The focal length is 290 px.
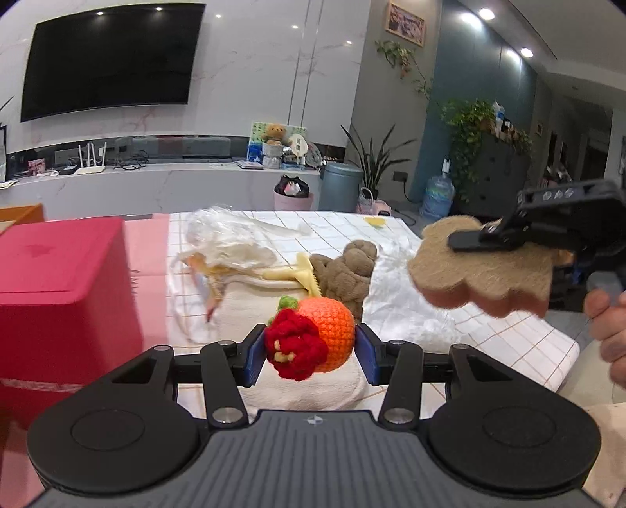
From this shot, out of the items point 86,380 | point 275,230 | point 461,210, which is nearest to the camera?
point 86,380

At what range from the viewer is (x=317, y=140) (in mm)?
2025

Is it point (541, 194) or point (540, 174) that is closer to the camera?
point (541, 194)

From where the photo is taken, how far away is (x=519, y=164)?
9.318 ft

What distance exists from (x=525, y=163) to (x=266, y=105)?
10.595 feet

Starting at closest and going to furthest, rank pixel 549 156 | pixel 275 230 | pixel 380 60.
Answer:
pixel 275 230
pixel 380 60
pixel 549 156

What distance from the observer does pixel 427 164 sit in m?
2.555

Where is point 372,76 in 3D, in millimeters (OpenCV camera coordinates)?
(442, -1447, 1940)

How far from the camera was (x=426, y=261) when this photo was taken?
0.206 m

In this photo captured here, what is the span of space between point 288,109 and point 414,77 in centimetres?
120.5

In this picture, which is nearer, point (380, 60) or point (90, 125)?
point (90, 125)

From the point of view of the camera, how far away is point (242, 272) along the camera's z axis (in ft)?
0.918

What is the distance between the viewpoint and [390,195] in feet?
8.484

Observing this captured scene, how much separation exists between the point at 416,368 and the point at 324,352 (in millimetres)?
47

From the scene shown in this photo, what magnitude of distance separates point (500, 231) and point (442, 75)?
2828mm

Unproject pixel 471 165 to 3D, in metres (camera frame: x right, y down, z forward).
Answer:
(1.528, -0.936, 2.499)

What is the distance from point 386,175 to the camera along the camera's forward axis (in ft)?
8.048

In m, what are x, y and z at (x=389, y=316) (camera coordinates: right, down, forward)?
(0.076, 0.058, 0.298)

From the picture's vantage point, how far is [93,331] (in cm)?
11.3

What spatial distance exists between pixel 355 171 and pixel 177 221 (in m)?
1.404

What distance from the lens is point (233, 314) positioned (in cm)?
25.7

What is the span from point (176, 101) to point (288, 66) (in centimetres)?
78.0

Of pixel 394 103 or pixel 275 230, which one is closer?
pixel 275 230
